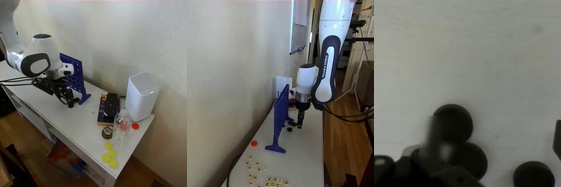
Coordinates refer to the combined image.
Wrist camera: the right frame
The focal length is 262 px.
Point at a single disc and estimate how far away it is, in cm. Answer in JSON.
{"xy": [534, 176], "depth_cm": 19.8}
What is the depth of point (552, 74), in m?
0.18
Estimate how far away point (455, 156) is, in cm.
19.7
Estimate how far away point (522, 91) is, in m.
0.18
